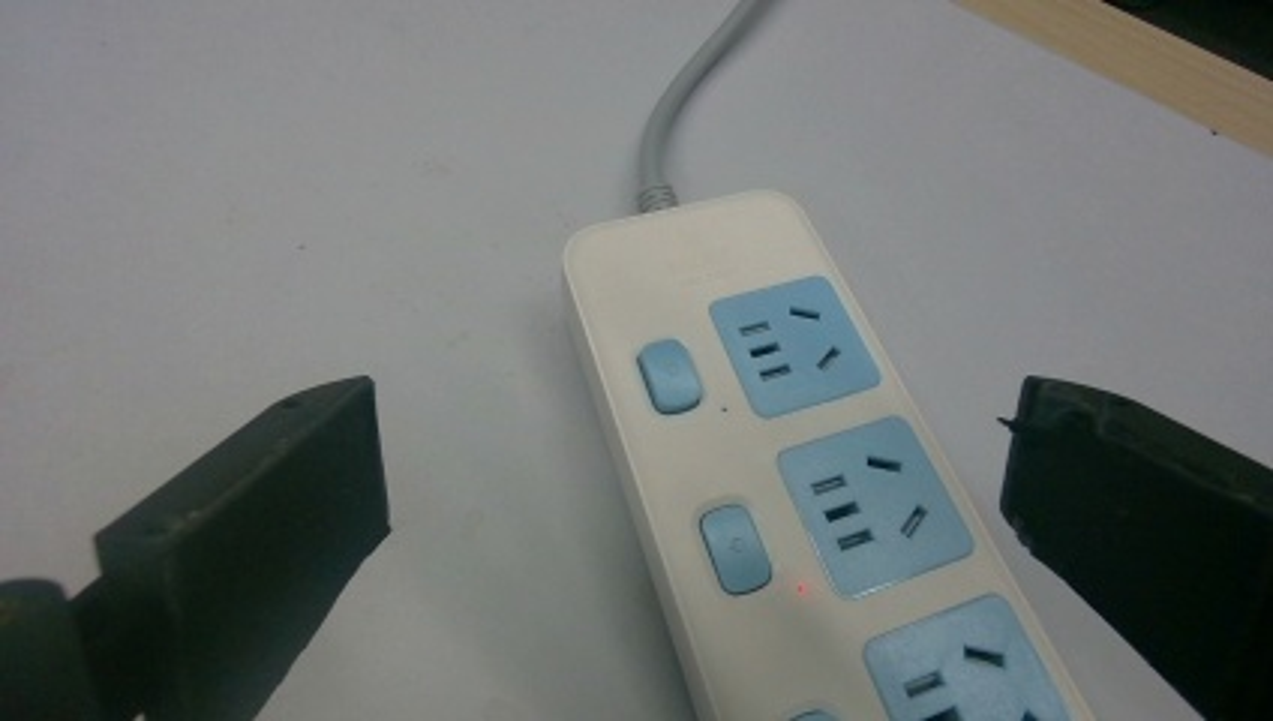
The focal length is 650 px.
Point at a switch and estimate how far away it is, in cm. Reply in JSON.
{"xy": [734, 548], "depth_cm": 13.6}
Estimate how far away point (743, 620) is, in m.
0.130
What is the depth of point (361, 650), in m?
0.149
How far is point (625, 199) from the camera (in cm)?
22.0
